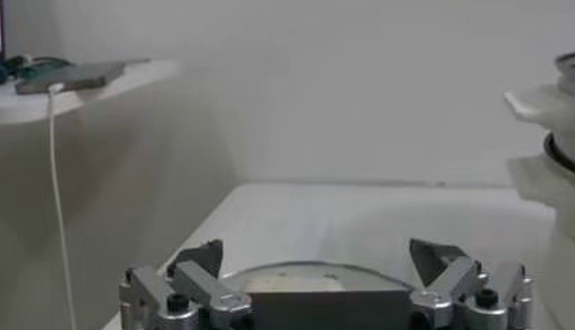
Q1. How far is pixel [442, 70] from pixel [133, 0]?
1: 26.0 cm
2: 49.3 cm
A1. 2

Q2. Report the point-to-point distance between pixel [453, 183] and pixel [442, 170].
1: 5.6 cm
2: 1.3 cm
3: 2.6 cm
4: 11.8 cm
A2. 3

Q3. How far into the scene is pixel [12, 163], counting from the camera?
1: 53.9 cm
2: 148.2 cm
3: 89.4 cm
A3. 3

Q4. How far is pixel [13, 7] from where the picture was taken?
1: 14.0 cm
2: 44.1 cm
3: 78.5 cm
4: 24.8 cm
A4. 3

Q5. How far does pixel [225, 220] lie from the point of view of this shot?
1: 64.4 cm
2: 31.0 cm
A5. 1

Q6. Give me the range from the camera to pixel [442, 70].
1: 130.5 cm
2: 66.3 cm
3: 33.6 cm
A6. 2

